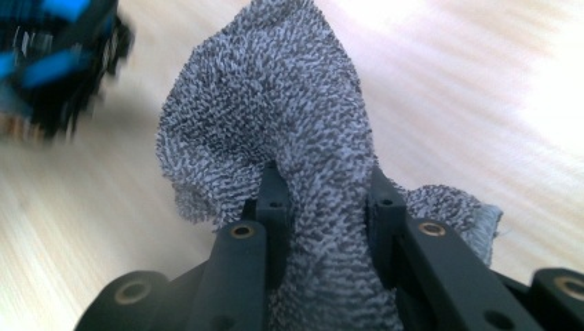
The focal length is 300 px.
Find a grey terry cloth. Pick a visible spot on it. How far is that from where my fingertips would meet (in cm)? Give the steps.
Where the fingertips would meet: at (315, 182), depth ≈ 11.2 cm
Grey terry cloth: at (265, 104), depth ≈ 9.2 cm
Forward = object depth − fingertip depth = 9.2 − 11.2 = -2.0 cm
Right of the fingertips ≈ -1.7 cm
Down from the fingertips ≈ -2.5 cm
Straight-line distance = √(forward² + right² + down²) = √((-2.0)² + (-1.7)² + (-2.5)²) = 3.6 cm
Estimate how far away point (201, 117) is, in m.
0.10
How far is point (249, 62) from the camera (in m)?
0.09
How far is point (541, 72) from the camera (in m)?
0.16
